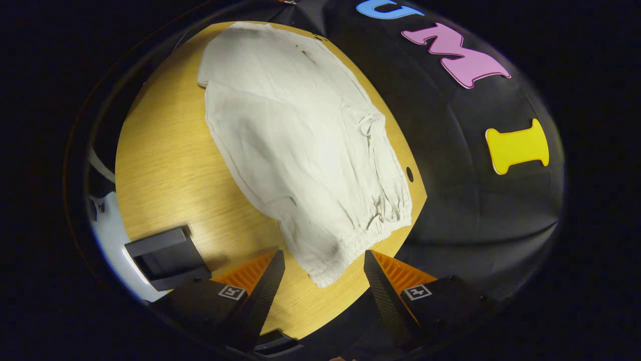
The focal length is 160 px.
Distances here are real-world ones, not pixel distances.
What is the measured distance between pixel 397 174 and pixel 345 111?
200 mm

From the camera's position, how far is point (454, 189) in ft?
1.33

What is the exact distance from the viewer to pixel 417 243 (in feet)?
1.63

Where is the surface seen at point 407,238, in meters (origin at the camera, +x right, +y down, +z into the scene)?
(0.346, 0.247, 0.544)

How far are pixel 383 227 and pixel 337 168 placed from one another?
0.14 meters

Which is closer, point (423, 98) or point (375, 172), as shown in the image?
point (375, 172)

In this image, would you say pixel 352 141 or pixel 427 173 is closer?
pixel 352 141

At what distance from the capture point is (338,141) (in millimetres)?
242

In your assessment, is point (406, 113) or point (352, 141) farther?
point (406, 113)

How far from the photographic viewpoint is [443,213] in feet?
1.46

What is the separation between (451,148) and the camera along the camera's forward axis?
37.9 centimetres

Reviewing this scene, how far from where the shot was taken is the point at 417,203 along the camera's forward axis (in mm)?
436

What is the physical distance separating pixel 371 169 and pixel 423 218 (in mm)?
410

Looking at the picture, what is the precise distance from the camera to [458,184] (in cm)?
38.9

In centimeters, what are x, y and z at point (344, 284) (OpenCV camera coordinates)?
(3.3, 15.8, 18.3)

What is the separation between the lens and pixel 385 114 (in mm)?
473

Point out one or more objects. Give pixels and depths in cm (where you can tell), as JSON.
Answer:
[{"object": "table", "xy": [165, 165]}, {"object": "black block", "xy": [165, 255]}, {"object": "trousers", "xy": [300, 140]}, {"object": "elastic waist", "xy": [360, 230], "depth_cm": 22.5}]

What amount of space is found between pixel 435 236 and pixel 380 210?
401 millimetres
